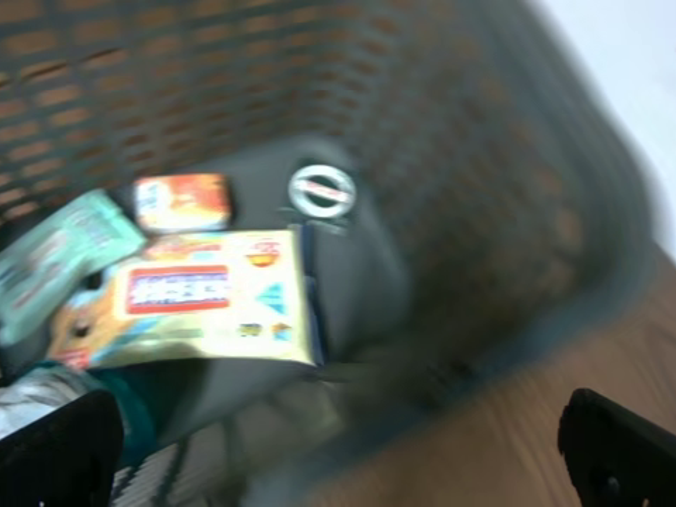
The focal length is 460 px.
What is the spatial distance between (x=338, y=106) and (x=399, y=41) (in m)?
0.107

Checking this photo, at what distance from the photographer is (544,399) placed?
1.618 feet

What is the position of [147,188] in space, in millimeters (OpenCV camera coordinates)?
(-172, -59, 413)

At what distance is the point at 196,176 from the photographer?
0.425m

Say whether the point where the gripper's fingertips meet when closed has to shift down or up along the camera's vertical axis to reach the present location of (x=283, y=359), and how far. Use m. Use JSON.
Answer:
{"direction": "down", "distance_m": 0.055}

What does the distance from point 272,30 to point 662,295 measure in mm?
561

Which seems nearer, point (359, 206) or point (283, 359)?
point (283, 359)

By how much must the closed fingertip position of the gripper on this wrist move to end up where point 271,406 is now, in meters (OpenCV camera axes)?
(-0.057, 0.096, 0.294)

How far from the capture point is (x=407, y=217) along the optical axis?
0.439 meters

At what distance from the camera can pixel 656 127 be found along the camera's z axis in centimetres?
54.1

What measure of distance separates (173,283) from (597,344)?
0.472m

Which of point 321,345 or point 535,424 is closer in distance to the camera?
point 321,345

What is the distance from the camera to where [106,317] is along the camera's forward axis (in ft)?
1.180

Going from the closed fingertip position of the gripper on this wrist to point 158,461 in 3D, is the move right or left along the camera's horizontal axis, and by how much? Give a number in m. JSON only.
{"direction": "left", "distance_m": 0.129}

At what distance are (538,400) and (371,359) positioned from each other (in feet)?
0.680

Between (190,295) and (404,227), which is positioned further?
(404,227)

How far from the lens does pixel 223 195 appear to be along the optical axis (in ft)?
1.404

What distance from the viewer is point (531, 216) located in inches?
11.95

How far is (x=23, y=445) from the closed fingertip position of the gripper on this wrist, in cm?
5.5

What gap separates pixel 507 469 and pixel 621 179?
338mm

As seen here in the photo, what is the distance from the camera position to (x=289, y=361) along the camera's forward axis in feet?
1.324

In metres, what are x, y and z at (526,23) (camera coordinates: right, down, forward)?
(0.113, -0.138, 0.272)

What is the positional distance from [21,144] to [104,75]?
0.269 feet

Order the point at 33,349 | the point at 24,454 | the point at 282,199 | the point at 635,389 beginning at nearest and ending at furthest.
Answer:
the point at 24,454 → the point at 33,349 → the point at 282,199 → the point at 635,389

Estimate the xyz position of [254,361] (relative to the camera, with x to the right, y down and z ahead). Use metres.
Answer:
(-0.073, 0.094, 0.402)

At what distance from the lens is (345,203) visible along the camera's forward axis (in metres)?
0.455

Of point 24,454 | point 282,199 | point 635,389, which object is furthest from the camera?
point 635,389
